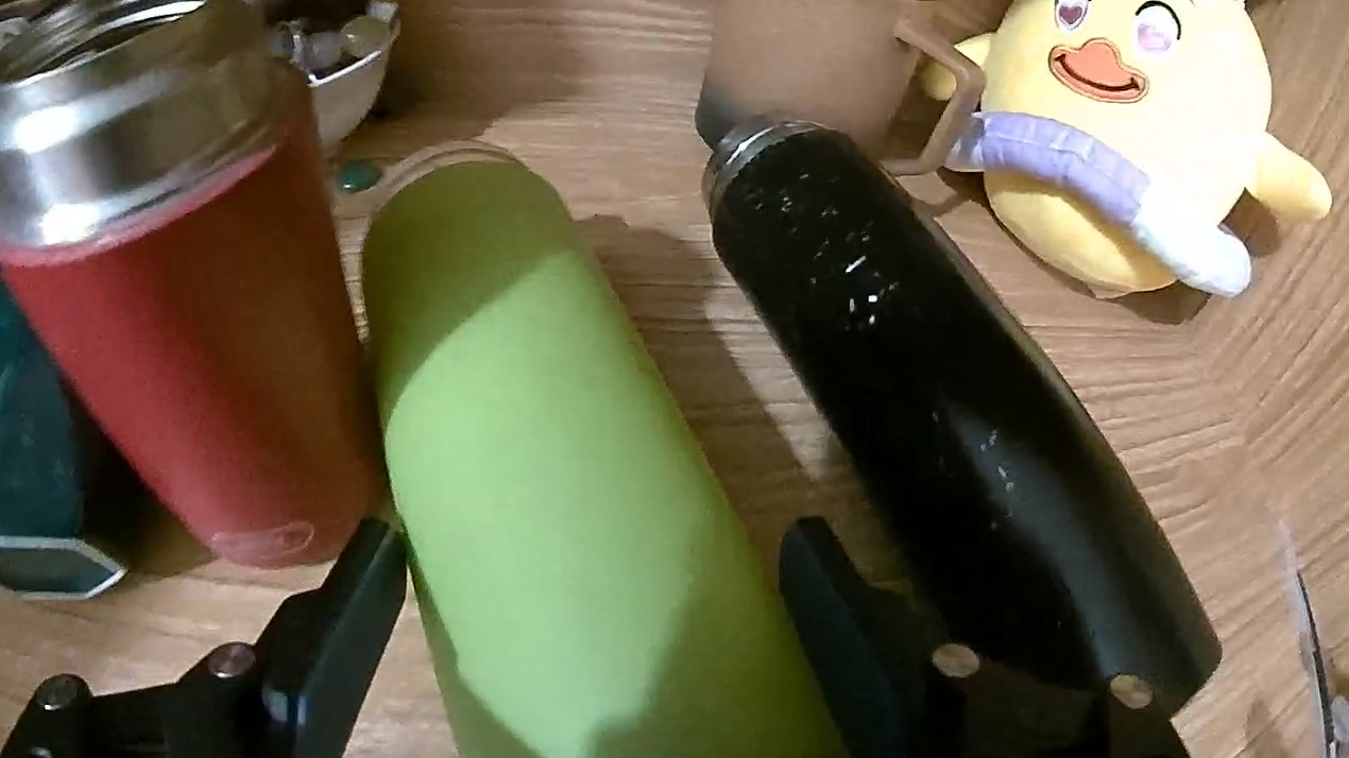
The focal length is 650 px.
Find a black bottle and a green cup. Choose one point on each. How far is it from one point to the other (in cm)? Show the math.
Black bottle: pixel (945, 389), depth: about 13.5 cm
Green cup: pixel (583, 483), depth: about 10.2 cm
Offset in the image plane: about 8.4 cm
Depth offset = 13.5 - 10.2 = 3.3 cm
Straight-line distance = sqrt(offset in the image plane^2 + depth offset^2) = sqrt(8.4^2 + 3.3^2) = 9.0 cm
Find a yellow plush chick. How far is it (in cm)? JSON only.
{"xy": [1126, 124], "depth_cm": 18.1}
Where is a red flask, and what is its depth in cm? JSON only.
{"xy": [169, 313], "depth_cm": 8.0}
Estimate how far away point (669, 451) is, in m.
0.113
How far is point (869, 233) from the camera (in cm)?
16.1
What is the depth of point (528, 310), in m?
0.124
